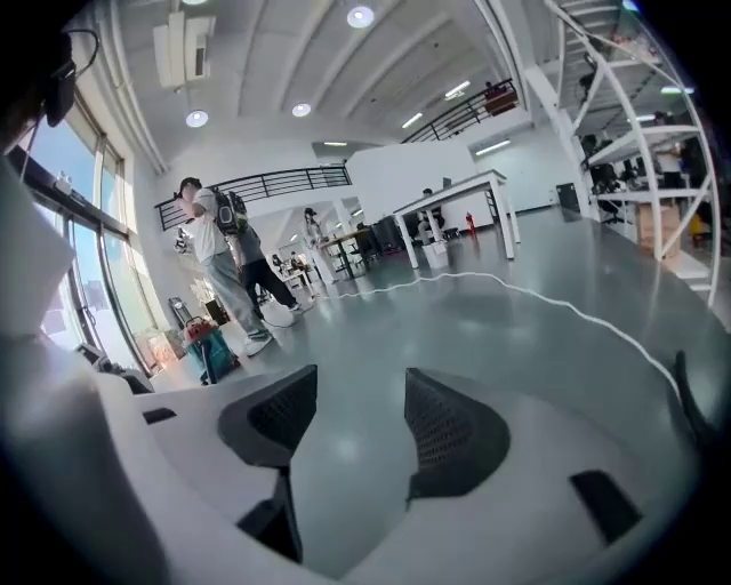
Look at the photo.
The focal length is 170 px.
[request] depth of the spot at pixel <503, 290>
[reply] 848 mm.
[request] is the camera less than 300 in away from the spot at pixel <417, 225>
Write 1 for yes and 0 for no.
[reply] 1
